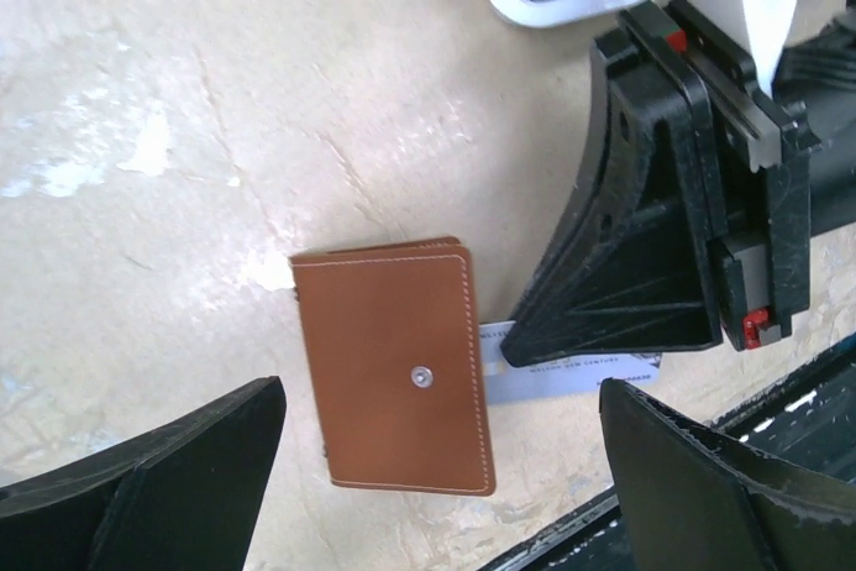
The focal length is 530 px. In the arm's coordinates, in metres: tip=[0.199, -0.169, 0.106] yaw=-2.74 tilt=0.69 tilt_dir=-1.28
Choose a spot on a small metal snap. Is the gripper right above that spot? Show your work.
Small metal snap: pixel (421, 373)
Spot straight below the gripper: (430, 335)
Gap right in the picture: about -0.003 m
Gap up in the picture: about -0.016 m
Picture right, in the arm's axes = (cos(yaw), sin(yaw)) = (cos(-2.74), sin(-2.74)) = (-0.920, -0.391)
Picture up, in the arm's axes = (-sin(yaw), cos(yaw)) = (0.391, -0.920)
Move = gap right * picture right + gap up * picture up = -0.003 * (-0.920, -0.391) + (-0.016) * (0.391, -0.920) = (-0.003, 0.016) m
New position = tip + move = (0.199, -0.169) + (-0.003, 0.016) = (0.196, -0.153) m
Length of the move = sqrt((-0.003)^2 + 0.016^2) = 0.016 m
Lined up (within 0.02 m)? 0.016 < 0.02, so yes
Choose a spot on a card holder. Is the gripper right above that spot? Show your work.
Card holder: pixel (388, 308)
Spot straight below the gripper: (430, 335)
Gap right in the picture: about -0.017 m
Gap up in the picture: about 0.011 m
Picture right, in the arm's axes = (cos(yaw), sin(yaw)) = (cos(-2.74), sin(-2.74)) = (-0.920, -0.391)
Picture up, in the arm's axes = (-sin(yaw), cos(yaw)) = (0.391, -0.920)
Move = gap right * picture right + gap up * picture up = -0.017 * (-0.920, -0.391) + 0.011 * (0.391, -0.920) = (0.020, -0.003) m
New position = tip + move = (0.199, -0.169) + (0.020, -0.003) = (0.219, -0.172) m
Length of the move = sqrt(0.020^2 + (-0.003)^2) = 0.02022 m
Lined up (within 0.02 m)? 0.02022 >= 0.02, so no
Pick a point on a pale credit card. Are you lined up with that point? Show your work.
Pale credit card: pixel (566, 376)
Spot straight below the gripper: (430, 335)
Gap right in the picture: about 0.062 m
Gap up in the picture: about -0.024 m
Picture right, in the arm's axes = (cos(yaw), sin(yaw)) = (cos(-2.74), sin(-2.74)) = (-0.920, -0.391)
Picture up, in the arm's axes = (-sin(yaw), cos(yaw)) = (0.391, -0.920)
Move = gap right * picture right + gap up * picture up = 0.062 * (-0.920, -0.391) + (-0.024) * (0.391, -0.920) = (-0.066, -0.002) m
New position = tip + move = (0.199, -0.169) + (-0.066, -0.002) = (0.133, -0.171) m
Length of the move = sqrt((-0.066)^2 + (-0.002)^2) = 0.066 m
Lined up (within 0.02 m)? 0.066 >= 0.02, so no
